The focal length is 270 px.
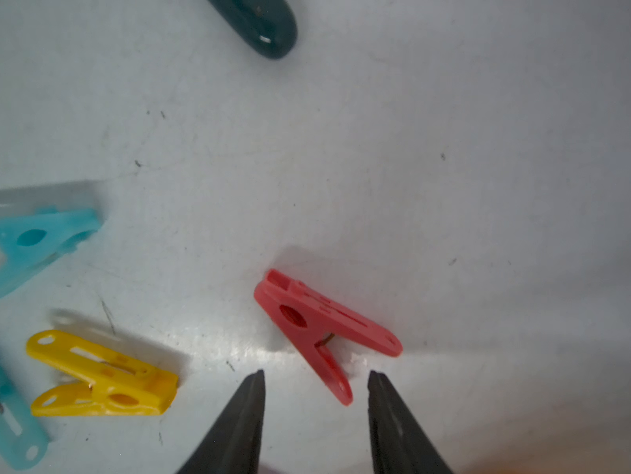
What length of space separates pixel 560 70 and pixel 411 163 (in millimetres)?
52

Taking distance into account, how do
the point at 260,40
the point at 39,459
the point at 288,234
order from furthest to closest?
the point at 39,459, the point at 288,234, the point at 260,40

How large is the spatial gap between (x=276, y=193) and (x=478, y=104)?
0.072 metres

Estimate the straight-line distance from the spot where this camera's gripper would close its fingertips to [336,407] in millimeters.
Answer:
24

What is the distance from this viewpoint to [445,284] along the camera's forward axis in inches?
3.88

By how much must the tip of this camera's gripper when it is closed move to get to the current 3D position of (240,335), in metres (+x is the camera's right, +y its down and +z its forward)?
(-0.031, -0.014, 0.011)

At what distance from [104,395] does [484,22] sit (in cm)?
17.8

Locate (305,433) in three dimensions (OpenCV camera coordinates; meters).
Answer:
(-0.004, 0.079, 0.115)

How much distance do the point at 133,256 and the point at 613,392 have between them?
0.196 meters

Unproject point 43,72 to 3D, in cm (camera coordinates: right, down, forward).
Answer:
(-8.9, -5.0, 8.7)

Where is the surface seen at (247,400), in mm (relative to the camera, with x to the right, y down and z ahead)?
(-20, 45, 79)

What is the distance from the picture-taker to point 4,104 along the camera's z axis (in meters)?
0.090

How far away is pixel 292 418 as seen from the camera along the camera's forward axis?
11.3 cm

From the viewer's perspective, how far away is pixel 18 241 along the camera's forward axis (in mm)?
89

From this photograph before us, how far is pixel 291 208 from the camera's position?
94mm

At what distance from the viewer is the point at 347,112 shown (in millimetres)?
87

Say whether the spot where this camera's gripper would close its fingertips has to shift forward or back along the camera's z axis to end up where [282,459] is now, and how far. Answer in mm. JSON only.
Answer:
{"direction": "forward", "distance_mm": 23}

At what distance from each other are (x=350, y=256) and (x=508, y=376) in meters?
0.080

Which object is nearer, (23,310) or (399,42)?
(399,42)

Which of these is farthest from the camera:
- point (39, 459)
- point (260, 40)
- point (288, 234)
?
point (39, 459)

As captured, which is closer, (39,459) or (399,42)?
(399,42)

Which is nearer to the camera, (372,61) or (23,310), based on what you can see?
(372,61)

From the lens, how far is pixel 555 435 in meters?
0.111

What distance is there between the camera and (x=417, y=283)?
0.099 m

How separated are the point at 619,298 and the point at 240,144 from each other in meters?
0.148

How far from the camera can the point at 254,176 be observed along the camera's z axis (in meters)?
0.092

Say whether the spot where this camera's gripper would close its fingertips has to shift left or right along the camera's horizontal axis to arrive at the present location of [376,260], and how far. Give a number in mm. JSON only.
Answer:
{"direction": "right", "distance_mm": 21}
